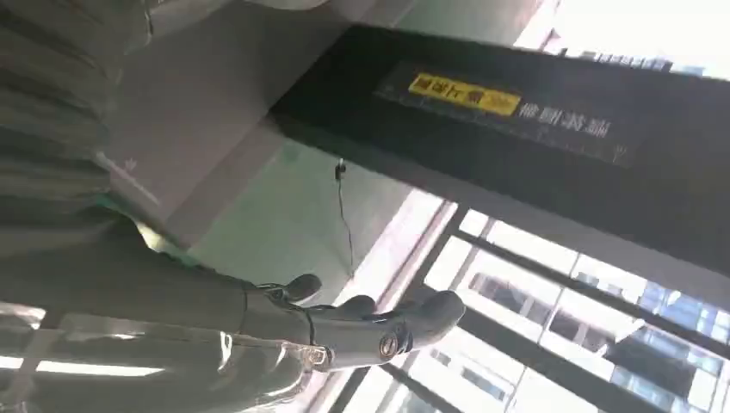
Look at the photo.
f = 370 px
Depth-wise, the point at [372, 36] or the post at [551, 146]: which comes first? The post at [551, 146], I think.
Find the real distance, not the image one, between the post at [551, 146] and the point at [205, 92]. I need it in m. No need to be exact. The distance is about 0.26m.
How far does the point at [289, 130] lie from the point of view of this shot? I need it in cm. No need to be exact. 36cm from the camera.
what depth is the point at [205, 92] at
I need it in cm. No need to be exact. Maybe 29cm.
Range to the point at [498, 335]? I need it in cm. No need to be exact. Approximately 270cm.
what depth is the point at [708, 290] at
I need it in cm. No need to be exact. Its depth is about 20cm.
